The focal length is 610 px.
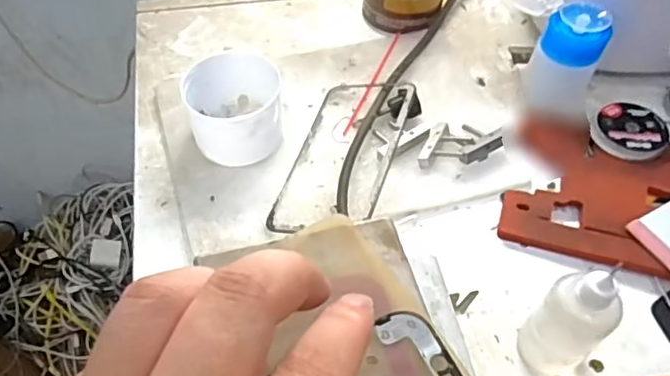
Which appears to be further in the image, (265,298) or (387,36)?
(387,36)

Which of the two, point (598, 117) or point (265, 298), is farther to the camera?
point (598, 117)

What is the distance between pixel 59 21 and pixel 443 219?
0.583 metres

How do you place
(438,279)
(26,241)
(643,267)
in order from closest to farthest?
1. (438,279)
2. (643,267)
3. (26,241)

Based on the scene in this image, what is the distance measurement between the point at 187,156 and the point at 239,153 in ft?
0.133

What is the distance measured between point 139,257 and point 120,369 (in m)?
0.266

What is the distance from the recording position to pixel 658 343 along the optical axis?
371mm

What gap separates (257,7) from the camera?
53.2 cm

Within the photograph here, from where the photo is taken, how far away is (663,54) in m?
0.460

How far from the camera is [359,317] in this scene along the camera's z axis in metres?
0.172

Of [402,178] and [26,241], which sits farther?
[26,241]

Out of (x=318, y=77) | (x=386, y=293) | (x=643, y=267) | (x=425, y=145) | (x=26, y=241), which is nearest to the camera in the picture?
(x=386, y=293)

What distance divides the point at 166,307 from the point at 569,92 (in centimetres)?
38.1

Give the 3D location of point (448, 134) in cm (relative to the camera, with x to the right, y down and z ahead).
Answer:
(7.7, -3.7, 44.3)

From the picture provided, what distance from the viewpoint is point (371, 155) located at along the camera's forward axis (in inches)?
16.93

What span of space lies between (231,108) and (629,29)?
27.8cm

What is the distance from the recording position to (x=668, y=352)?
36.8 centimetres

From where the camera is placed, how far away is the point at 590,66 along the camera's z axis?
44.7 centimetres

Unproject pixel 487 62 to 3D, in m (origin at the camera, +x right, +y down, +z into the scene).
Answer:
(0.117, -0.098, 0.504)

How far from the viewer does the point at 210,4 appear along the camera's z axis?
53.2 cm

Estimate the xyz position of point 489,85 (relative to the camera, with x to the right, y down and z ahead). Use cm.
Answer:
(11.5, -7.8, 48.9)

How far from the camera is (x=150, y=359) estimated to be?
0.130m

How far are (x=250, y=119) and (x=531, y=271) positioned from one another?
0.200 meters
